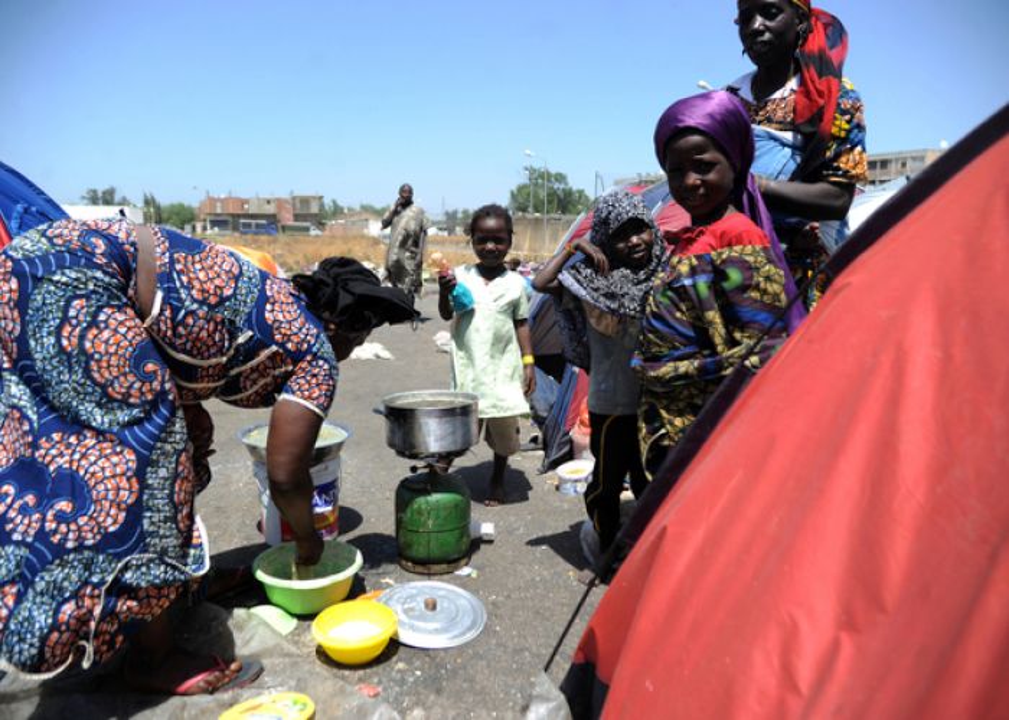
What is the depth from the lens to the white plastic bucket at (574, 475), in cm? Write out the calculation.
Edge pixels: (555, 471), (593, 471)
Real size across the line of sight ≈ 24.0 cm
Apparent size = 593 − 555 = 38 px
Focal length ≈ 700 px
Distance = focal length × real size / apparent size = 700 × 24.0 / 38 = 442.1 cm
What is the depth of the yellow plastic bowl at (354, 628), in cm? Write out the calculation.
Edge pixels: (311, 632), (397, 632)
Real size across the line of sight ≈ 32.0 cm
Apparent size = 397 − 311 = 86 px
Distance = focal length × real size / apparent size = 700 × 32.0 / 86 = 260.5 cm
